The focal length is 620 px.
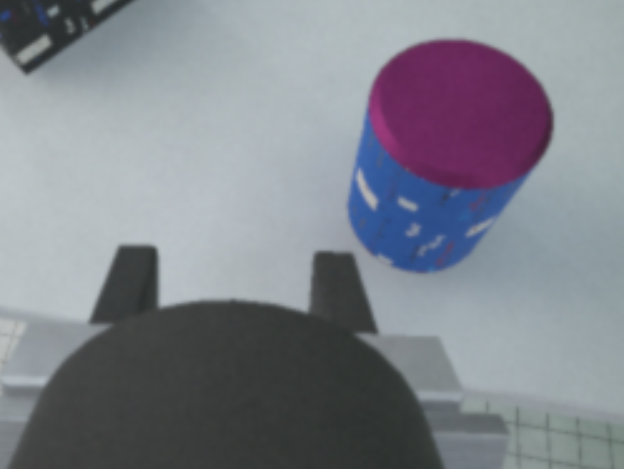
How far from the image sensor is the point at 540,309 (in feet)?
1.122

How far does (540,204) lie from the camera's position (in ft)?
1.195

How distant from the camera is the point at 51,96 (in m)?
0.379

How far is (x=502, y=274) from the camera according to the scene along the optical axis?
1.142 ft

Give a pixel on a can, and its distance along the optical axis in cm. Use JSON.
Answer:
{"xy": [444, 151], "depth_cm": 24.8}

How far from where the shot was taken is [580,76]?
0.398 m

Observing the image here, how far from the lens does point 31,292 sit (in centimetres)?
33.1

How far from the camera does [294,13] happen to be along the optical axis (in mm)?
411

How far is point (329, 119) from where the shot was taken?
1.247 feet
